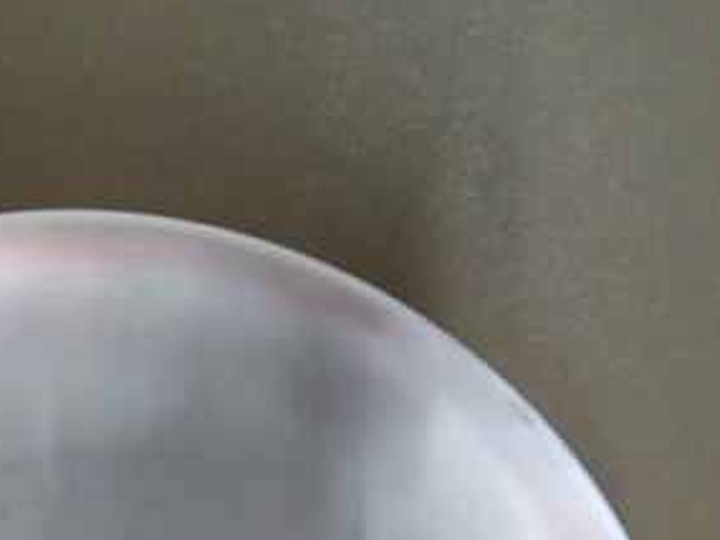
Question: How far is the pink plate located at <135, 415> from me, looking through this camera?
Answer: 15.3 centimetres

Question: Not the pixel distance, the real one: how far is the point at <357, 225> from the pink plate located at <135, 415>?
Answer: 4.7 centimetres

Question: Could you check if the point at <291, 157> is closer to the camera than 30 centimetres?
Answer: yep

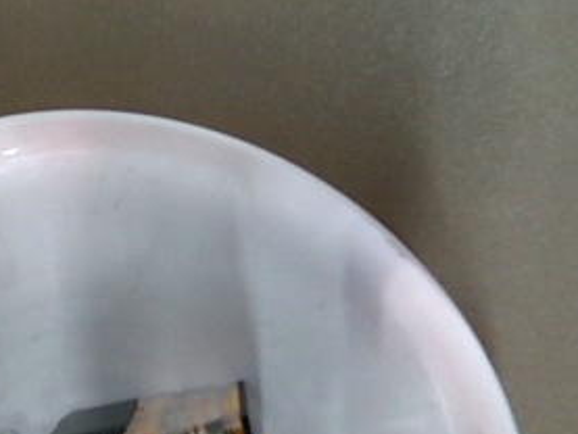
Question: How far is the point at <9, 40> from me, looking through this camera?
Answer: 17.7 centimetres

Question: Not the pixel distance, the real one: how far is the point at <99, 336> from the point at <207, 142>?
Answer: 5.2 centimetres

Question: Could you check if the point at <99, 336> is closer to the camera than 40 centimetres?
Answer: yep

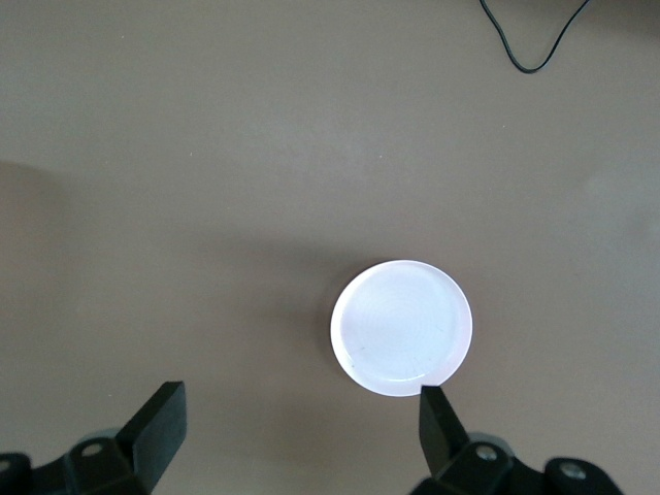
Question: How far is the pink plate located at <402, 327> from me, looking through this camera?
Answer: 53.2 centimetres

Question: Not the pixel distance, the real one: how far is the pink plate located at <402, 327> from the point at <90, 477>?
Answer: 46.5 centimetres

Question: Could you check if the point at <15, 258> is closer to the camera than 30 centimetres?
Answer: nope

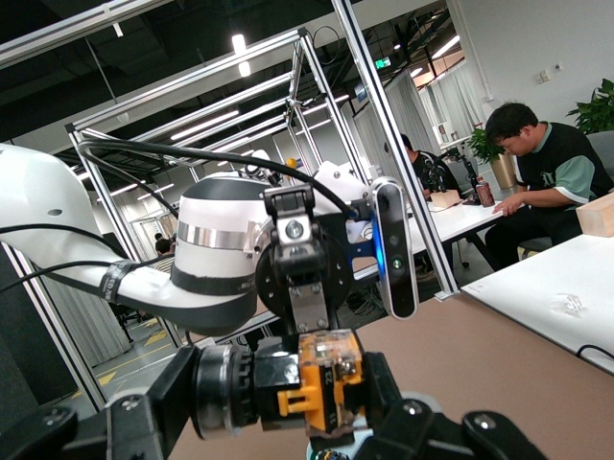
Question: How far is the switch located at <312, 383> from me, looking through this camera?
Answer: 12.6 centimetres

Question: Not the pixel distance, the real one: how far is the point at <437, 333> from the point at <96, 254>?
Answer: 87.7 centimetres

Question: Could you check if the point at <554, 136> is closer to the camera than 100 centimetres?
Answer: nope

